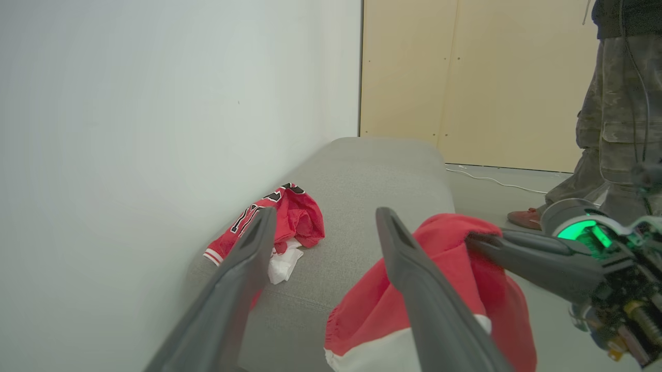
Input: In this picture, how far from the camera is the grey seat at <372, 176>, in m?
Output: I'd estimate 0.728 m.
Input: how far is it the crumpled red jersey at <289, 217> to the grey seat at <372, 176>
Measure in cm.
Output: roughly 36.2 cm
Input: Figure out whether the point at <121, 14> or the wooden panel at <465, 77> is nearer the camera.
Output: The point at <121, 14> is closer to the camera.
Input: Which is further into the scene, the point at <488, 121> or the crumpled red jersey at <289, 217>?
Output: Looks like the point at <488, 121>.
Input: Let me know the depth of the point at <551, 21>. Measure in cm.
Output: The depth is 134.4 cm.
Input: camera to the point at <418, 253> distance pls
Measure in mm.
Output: Roughly 81 mm.
